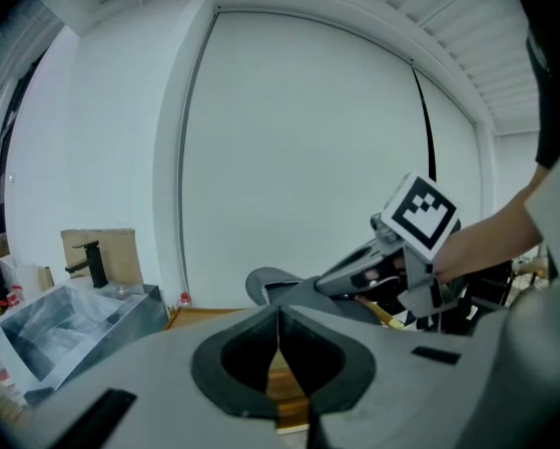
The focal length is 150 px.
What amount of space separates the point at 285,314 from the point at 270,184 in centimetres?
63.6

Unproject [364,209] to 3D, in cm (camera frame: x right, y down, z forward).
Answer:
(47.9, -8.4, 80.4)

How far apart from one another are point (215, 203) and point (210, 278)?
352 mm

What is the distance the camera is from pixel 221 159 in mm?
625

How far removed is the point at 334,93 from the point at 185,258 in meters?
1.189

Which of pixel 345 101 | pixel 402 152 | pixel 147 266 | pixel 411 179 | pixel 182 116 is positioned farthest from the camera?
pixel 402 152

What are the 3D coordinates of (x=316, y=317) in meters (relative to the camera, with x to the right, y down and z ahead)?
(0.023, 0.057, 0.084)

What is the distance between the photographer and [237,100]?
0.608 meters

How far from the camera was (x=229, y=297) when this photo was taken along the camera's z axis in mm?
686

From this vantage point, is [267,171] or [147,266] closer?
[147,266]

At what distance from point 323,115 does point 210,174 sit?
652mm

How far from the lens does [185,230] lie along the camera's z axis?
0.618 meters

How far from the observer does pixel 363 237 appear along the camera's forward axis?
0.821 m

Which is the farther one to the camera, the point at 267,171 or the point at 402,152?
the point at 402,152

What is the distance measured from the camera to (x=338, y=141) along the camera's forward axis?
730mm

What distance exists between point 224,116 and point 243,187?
0.364 metres

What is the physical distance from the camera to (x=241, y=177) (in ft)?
2.135

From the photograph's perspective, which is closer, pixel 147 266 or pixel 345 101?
pixel 147 266

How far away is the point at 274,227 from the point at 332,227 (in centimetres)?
30.1

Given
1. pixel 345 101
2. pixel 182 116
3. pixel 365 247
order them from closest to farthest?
pixel 365 247, pixel 182 116, pixel 345 101

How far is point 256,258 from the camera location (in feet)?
2.288

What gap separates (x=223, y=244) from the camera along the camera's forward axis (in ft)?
2.165

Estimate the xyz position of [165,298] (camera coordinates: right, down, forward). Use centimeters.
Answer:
(-44.7, 29.0, 47.0)
